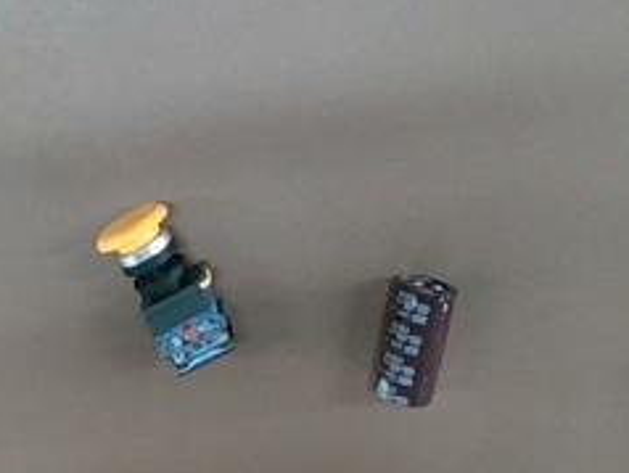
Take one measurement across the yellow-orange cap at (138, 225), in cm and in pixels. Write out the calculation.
Real size: about 3.1 cm
Opposite edges: (112, 252), (159, 205)
Size in pixels = sqrt((159 - 112)^2 + (252 - 205)^2) = 66 px
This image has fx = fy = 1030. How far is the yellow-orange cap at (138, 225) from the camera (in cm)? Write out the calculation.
Depth = focal length * real size / size in pixels = 1030 * 3.1 / 66 = 48.4 cm
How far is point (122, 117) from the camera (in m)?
0.497
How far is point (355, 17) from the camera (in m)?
0.483
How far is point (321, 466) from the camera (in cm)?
55.1
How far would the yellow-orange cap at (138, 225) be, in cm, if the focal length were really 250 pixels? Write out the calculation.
Depth = focal length * real size / size in pixels = 250 * 3.1 / 66 = 11.7 cm
